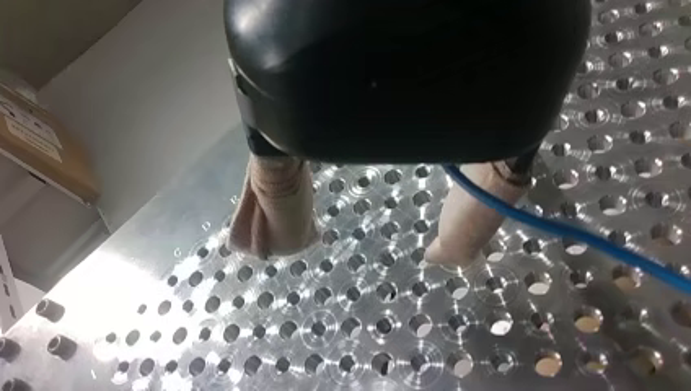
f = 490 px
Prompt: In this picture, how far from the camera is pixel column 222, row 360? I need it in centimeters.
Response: 21.3

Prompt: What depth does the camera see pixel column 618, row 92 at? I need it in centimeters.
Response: 20.4

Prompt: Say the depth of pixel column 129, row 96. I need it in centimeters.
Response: 172.1

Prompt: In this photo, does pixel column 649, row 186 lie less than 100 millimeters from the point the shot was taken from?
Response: no

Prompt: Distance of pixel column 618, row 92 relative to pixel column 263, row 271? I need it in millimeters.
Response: 171

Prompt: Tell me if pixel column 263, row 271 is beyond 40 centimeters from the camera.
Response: no

